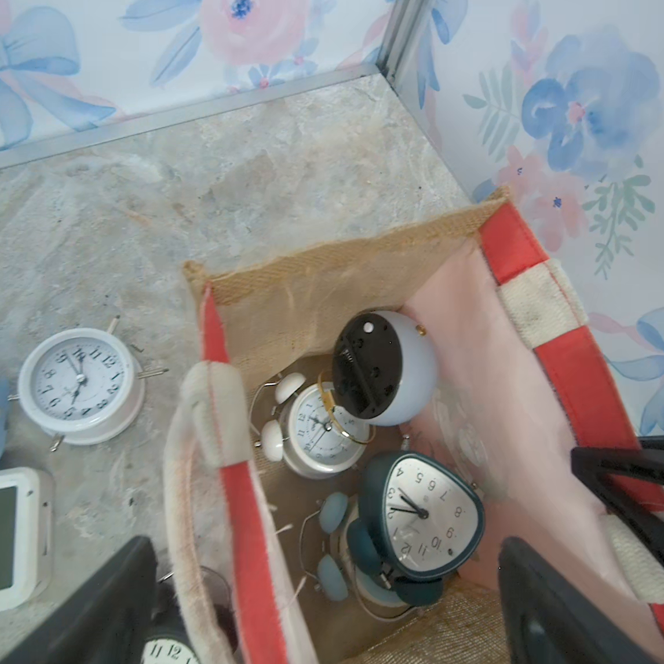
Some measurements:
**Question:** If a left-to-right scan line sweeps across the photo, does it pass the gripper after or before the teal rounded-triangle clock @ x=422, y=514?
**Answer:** before

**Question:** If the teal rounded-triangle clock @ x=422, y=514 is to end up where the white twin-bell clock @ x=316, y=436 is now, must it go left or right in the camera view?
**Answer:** left

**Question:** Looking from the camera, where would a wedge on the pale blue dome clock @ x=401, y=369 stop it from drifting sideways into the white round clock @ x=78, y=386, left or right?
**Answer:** left

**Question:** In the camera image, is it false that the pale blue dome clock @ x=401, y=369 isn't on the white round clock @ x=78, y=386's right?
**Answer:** yes

